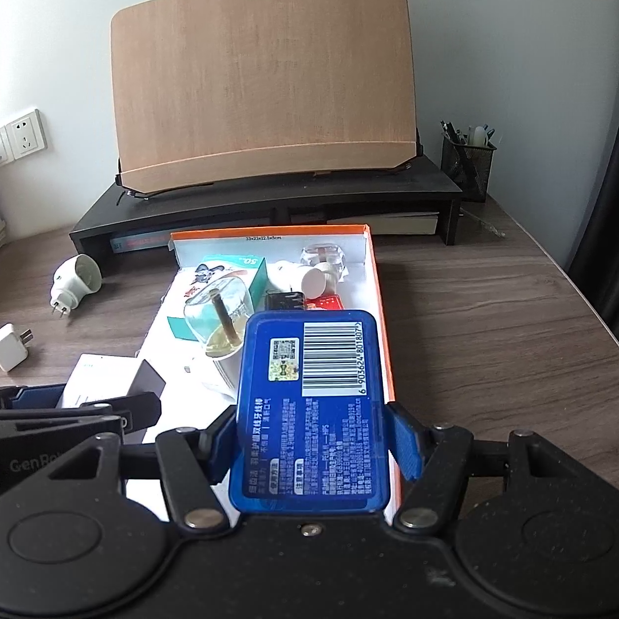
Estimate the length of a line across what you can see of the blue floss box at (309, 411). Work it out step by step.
Actual span ≈ 5.1 cm
Edge pixels: (237, 411), (383, 411)
Span in the image = 383 - 237 = 146 px
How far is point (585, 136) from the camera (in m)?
0.530
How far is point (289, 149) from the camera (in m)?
0.413
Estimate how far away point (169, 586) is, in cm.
4.0
